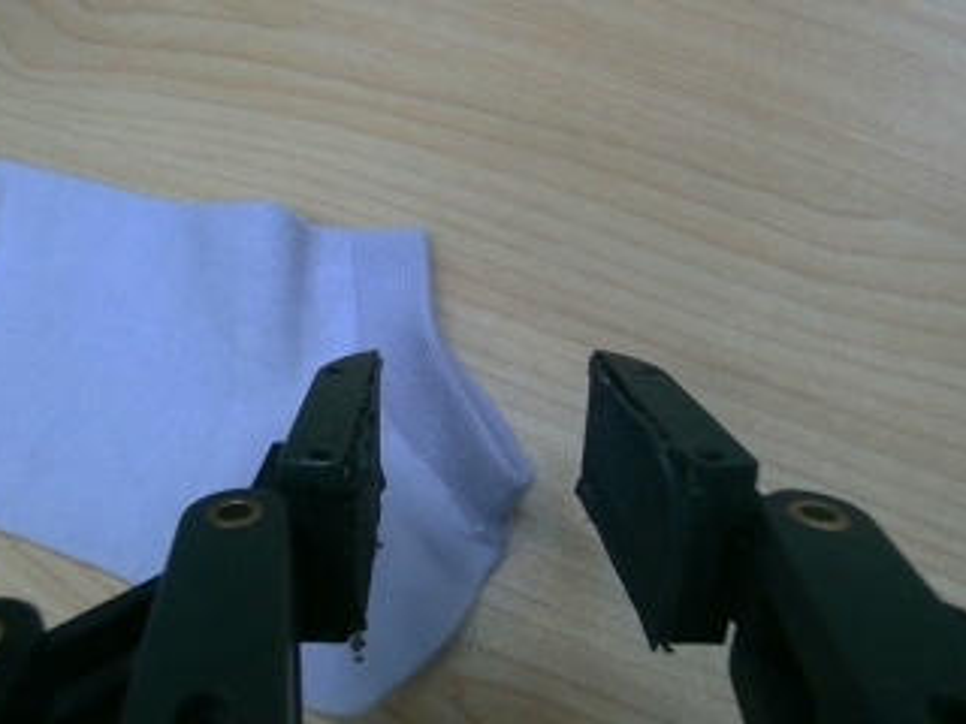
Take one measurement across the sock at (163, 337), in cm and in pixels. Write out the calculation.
Real size ≈ 8.2 cm
Edge pixels: (60, 551), (229, 204)
Size in the image = √((229 - 60)² + (551 - 204)²) = 386 px
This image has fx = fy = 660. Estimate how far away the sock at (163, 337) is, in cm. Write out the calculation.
Depth = focal length · real size / size in the image = 660 · 8.2 / 386 = 14.0 cm
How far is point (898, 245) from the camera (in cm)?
14.4
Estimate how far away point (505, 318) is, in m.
0.143
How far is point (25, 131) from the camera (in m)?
0.173
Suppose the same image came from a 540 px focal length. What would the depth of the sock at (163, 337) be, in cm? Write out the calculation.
Depth = focal length · real size / size in the image = 540 · 8.2 / 386 = 11.5 cm
